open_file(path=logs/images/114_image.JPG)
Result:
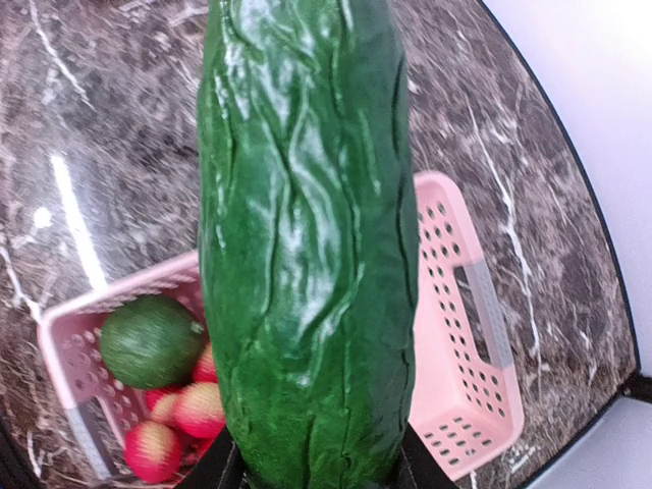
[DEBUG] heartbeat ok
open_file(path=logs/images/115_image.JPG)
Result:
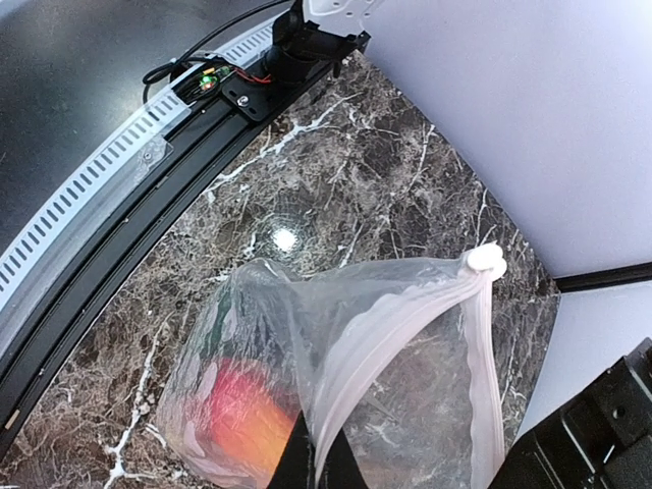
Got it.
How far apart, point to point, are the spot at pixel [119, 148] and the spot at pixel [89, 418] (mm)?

297

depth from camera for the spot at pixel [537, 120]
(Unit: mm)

484

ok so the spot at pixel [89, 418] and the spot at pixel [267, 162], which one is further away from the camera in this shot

spot at pixel [267, 162]

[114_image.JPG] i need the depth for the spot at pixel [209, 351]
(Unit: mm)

231

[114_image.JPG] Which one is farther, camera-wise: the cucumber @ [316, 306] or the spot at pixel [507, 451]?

spot at pixel [507, 451]

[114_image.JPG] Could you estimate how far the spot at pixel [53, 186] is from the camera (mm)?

261

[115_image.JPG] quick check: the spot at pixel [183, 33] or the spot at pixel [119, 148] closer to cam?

spot at pixel [119, 148]

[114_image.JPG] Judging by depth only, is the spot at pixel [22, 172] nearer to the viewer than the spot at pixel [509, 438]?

no

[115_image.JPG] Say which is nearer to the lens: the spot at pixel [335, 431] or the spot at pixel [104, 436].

spot at pixel [335, 431]

